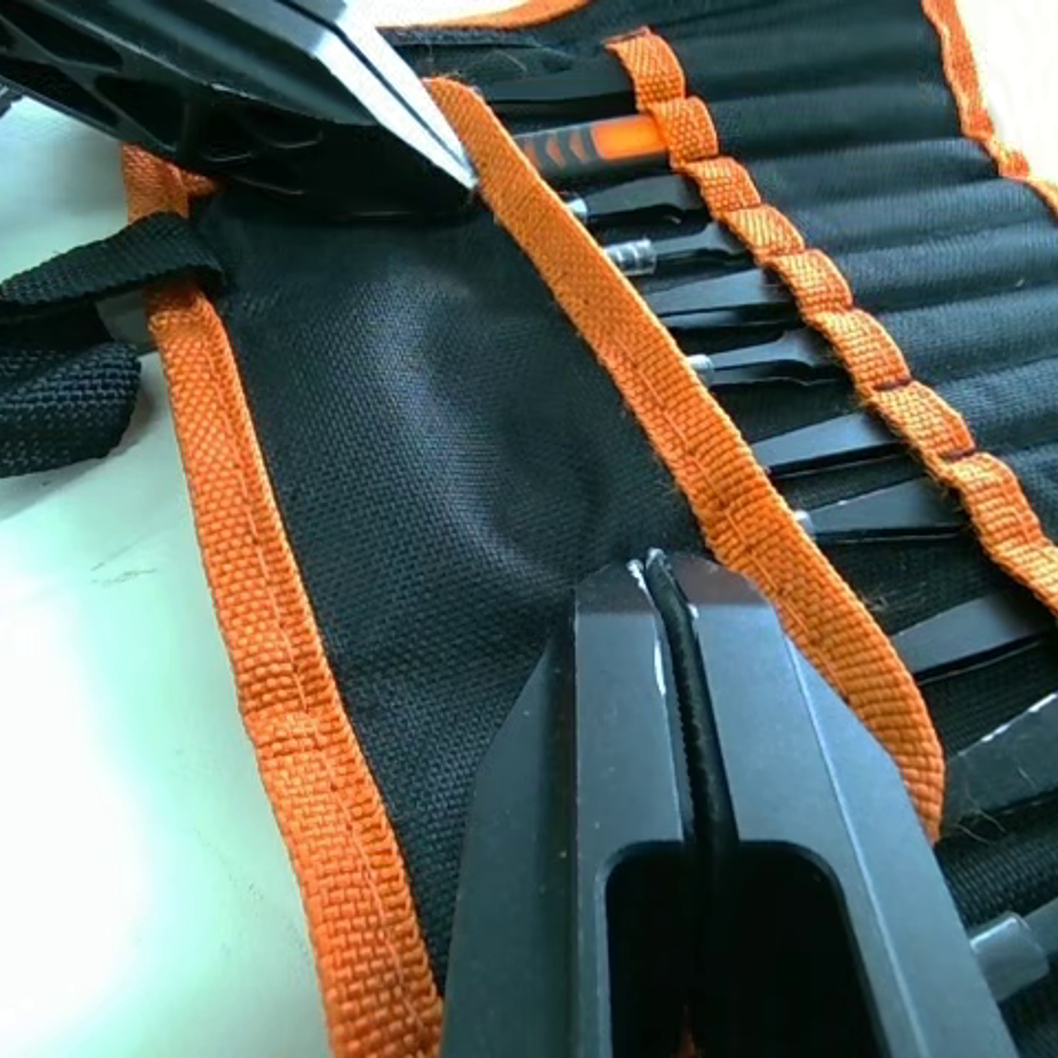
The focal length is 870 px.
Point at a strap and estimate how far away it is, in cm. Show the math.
Position in the image: (23, 386)
Edges: (26, 271), (109, 451)
Size in pixels = √((109 − 26)² + (451 − 271)²) = 198 px
True size ≈ 2.6 cm
Distance = focal length × true size ÷ size in pixels = 870 × 2.6 ÷ 198 = 11.4 cm
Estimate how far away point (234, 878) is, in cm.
9.2
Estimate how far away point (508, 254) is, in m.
0.14
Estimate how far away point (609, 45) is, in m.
0.17
